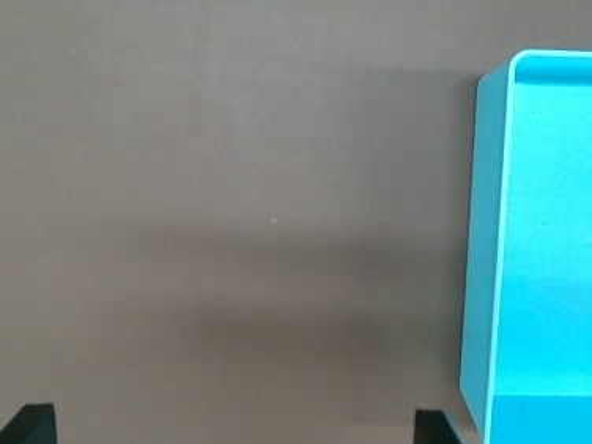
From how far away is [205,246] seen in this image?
0.556m

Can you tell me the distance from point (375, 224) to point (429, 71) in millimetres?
144

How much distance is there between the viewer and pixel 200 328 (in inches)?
22.37

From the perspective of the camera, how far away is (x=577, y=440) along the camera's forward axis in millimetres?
512

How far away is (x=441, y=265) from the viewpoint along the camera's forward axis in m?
0.565

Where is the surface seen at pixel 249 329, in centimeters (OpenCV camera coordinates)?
(-4.3, 10.0, 57.0)

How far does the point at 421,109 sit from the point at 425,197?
0.079m

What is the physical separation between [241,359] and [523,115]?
0.340m

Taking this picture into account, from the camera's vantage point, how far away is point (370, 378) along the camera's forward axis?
58.0cm

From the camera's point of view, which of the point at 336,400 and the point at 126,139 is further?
the point at 336,400

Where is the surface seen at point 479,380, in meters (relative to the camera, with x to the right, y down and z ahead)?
(0.151, 0.130, 0.509)

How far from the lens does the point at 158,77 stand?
1.746 ft

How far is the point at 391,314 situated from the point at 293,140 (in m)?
0.184

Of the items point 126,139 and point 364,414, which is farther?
point 364,414

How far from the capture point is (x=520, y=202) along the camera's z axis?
55.6 centimetres

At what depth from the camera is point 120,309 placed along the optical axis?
1.849ft

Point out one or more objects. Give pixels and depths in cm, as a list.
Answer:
- turquoise bin [477, 232]: 52.9 cm
